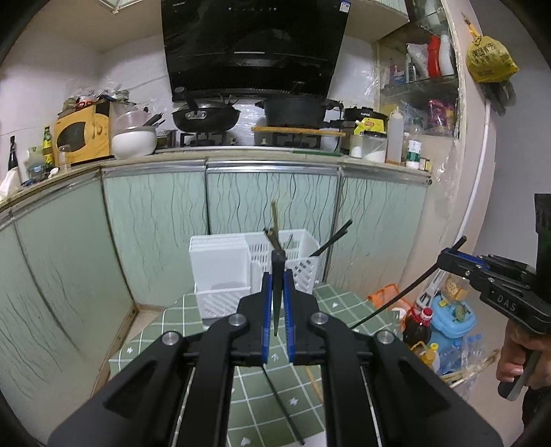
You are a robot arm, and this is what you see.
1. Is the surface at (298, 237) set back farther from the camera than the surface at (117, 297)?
No.
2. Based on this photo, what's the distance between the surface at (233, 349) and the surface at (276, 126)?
93.3 centimeters.
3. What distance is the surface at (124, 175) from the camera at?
61.3 centimeters.
